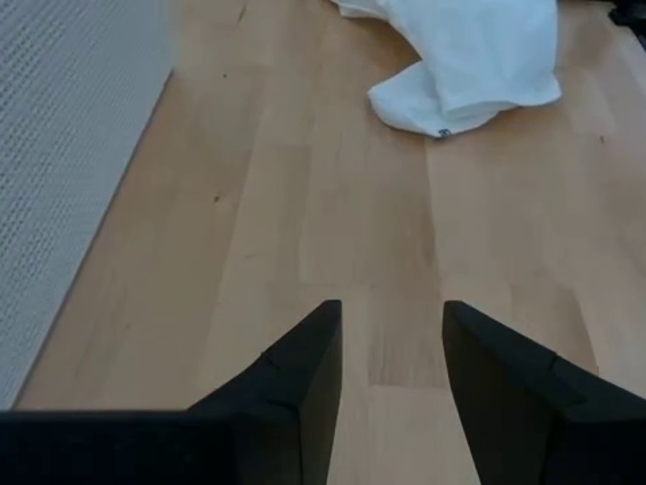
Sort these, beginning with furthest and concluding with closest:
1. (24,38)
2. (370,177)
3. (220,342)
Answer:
(370,177) → (220,342) → (24,38)

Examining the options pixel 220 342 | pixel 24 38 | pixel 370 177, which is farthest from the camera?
pixel 370 177

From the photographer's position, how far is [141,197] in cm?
29.3

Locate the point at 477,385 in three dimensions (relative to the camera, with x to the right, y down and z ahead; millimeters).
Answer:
(30, 28, 82)

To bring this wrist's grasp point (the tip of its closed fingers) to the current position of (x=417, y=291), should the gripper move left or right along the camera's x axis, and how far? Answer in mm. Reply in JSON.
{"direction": "right", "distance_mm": 39}

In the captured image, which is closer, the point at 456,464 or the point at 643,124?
the point at 456,464

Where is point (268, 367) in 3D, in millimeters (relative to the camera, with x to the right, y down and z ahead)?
(-9, 20, 71)

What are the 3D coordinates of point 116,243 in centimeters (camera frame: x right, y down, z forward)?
(-12.4, 0.0, 27.1)

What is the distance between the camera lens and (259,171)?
0.31m

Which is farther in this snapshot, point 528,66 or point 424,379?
point 528,66

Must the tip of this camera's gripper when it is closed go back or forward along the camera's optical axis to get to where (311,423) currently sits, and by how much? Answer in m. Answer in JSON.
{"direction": "back", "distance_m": 0.039}

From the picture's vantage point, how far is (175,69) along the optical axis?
379mm

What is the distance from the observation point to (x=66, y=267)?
243mm

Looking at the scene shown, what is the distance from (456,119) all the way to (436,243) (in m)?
0.12

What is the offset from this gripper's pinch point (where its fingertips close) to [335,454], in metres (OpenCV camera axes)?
(-0.012, 0.080, 0.095)

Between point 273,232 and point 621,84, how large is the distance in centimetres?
36.9

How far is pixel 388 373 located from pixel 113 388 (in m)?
0.14

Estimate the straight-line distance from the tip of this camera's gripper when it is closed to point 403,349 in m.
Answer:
0.14

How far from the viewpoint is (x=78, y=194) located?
0.810ft

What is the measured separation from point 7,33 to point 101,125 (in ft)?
0.28

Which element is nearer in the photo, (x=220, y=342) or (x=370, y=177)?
(x=220, y=342)

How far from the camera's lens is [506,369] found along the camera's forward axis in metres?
0.07

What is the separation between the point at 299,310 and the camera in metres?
0.25

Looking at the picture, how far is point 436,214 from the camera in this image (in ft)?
0.96

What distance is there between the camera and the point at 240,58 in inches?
15.49

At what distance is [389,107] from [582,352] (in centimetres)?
22.2

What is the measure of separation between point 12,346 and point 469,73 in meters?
0.34
